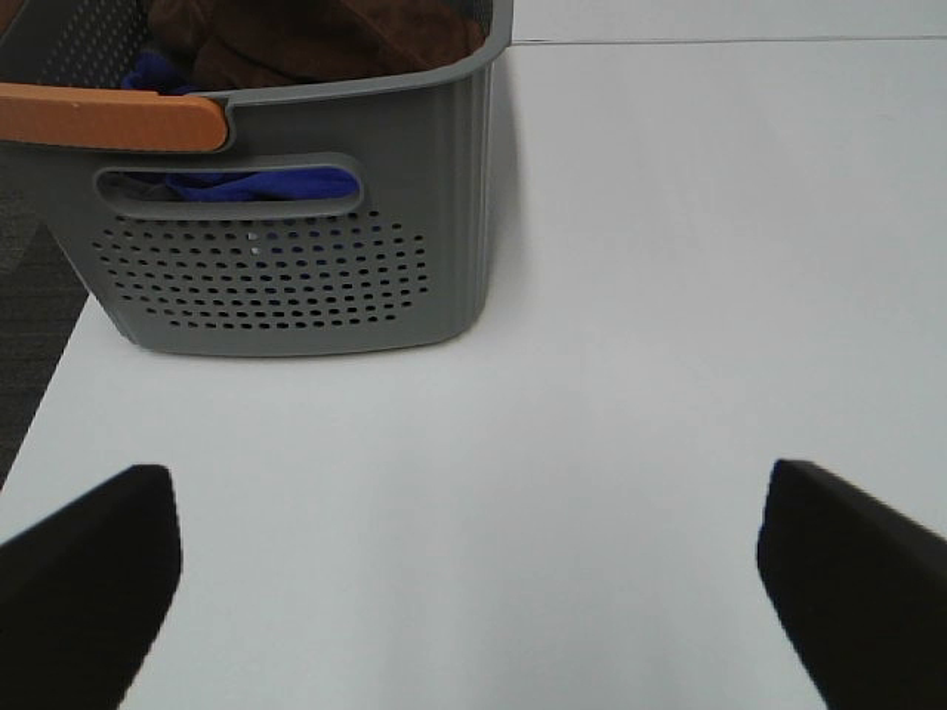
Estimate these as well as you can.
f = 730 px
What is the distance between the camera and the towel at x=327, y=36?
Roughly 47.4 centimeters.
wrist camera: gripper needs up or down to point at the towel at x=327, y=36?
Up, in the image.
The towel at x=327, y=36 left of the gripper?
Yep
